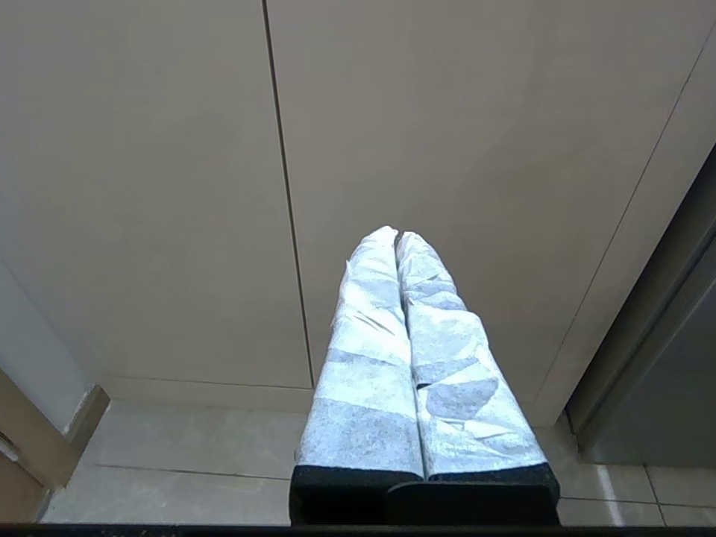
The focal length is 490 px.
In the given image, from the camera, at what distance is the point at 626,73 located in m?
0.521

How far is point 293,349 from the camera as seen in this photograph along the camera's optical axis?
0.916 meters

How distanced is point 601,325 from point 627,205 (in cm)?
25.5

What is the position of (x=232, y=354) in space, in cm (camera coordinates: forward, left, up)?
(93.8, 24.4, -16.4)

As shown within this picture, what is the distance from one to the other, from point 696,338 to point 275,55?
0.678 m

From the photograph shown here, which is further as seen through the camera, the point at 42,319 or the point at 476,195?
the point at 42,319

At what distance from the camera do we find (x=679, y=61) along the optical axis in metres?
0.512

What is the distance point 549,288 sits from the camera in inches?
29.95

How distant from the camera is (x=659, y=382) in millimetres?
779

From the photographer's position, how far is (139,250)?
29.21 inches

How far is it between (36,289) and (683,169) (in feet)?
3.206

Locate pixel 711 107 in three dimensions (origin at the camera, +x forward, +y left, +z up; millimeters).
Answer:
(546, -390, 179)

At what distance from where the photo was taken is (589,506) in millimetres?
963

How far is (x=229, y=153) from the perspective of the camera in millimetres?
614

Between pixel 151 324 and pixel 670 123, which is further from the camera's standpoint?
pixel 151 324

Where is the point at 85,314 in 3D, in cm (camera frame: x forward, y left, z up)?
(86.1, 48.7, -8.1)

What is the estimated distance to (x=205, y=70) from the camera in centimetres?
53.7

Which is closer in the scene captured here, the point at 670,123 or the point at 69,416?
the point at 670,123

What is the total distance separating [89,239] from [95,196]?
9.2 cm

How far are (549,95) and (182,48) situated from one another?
40.1 centimetres

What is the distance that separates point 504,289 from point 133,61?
1.934 ft
